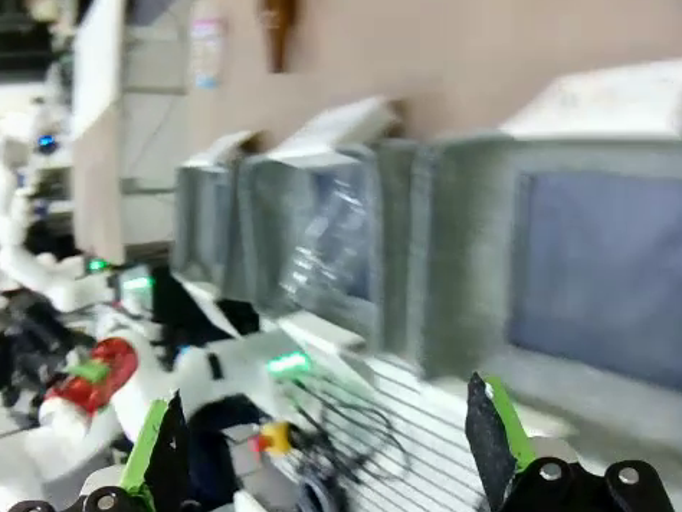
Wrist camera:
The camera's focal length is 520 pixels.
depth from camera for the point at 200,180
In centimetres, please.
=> 99.4 cm
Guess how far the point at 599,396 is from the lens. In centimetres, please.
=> 38.4 cm
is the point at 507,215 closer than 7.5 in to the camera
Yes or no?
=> No
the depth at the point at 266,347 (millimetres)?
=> 1040 mm
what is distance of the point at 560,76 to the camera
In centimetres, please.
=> 41.3 cm
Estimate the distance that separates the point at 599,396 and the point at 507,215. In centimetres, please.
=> 17.8 cm
